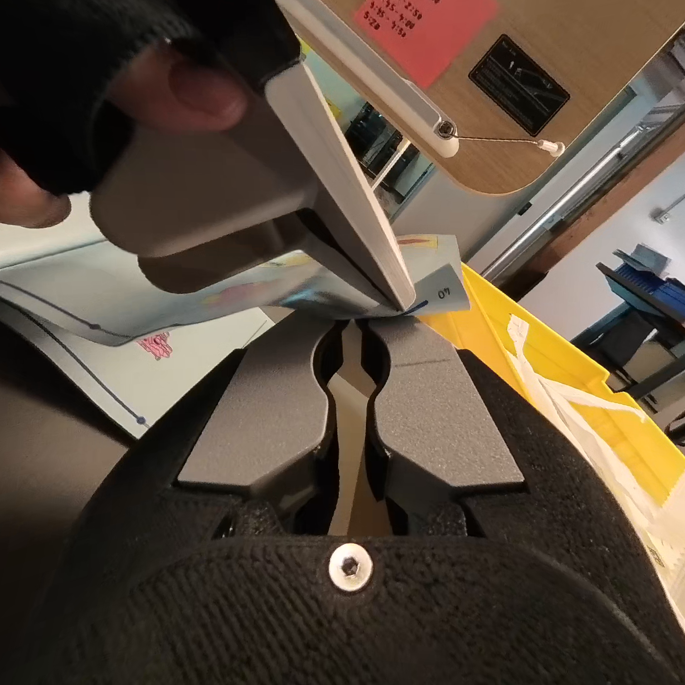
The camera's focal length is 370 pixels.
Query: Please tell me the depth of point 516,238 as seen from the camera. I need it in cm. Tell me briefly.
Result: The z-distance from the camera to point 516,238 is 377.4 centimeters.
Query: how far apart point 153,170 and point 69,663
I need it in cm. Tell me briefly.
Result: Taking depth into account, point 153,170 and point 69,663 are 8.0 centimeters apart.
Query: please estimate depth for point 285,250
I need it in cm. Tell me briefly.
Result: In camera coordinates, point 285,250 has a depth of 10.7 centimeters.
